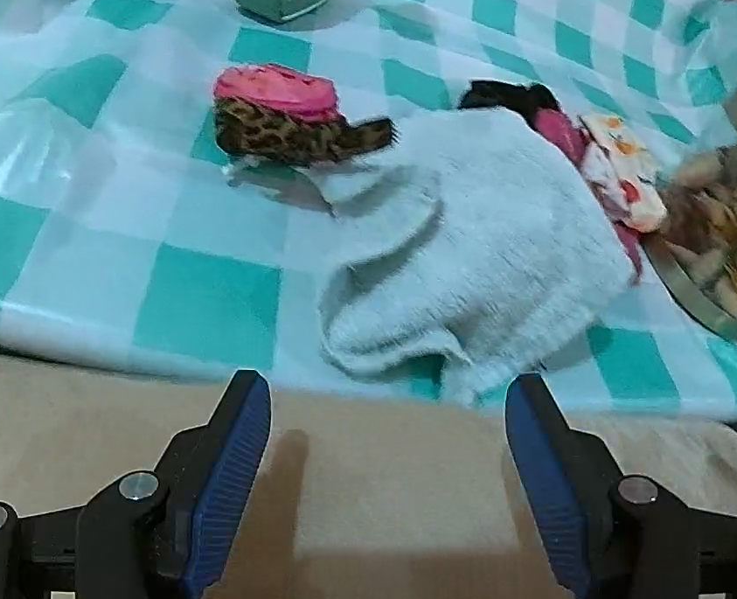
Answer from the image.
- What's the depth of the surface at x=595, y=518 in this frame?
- About 0.072 m
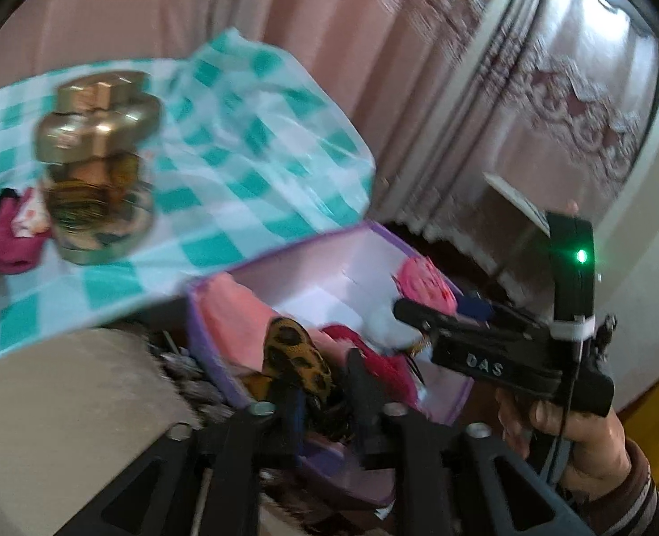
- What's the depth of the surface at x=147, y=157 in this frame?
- About 0.190 m
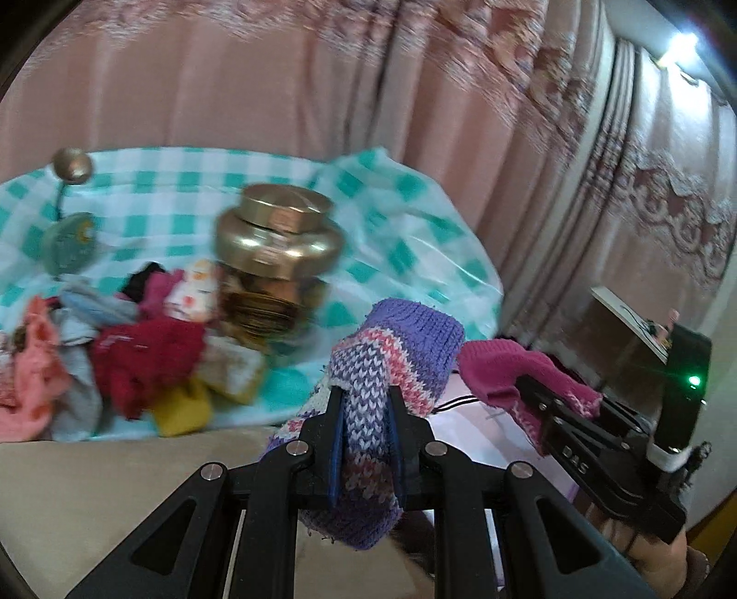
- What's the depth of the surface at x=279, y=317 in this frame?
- About 0.252 m
